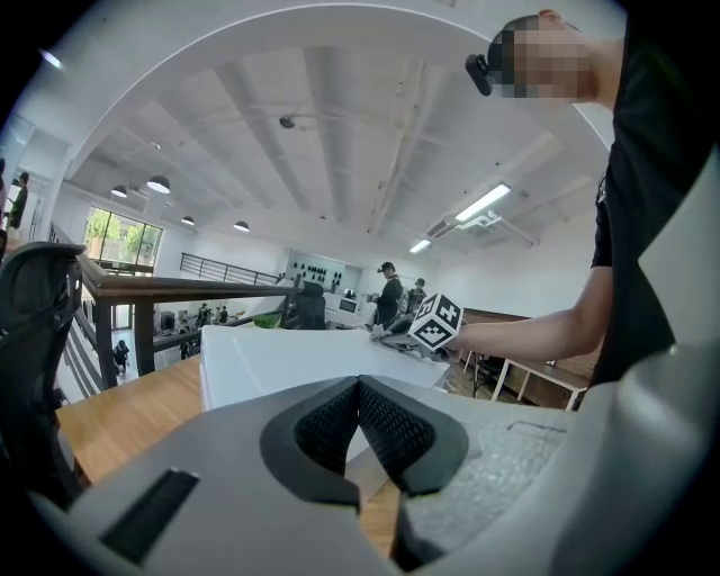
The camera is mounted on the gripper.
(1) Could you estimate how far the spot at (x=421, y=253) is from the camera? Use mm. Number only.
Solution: 5616
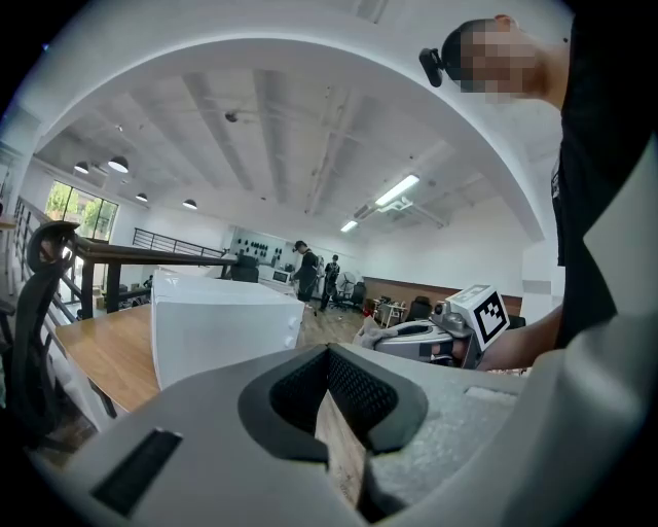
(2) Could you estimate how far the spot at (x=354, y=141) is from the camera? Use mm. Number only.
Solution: 2385
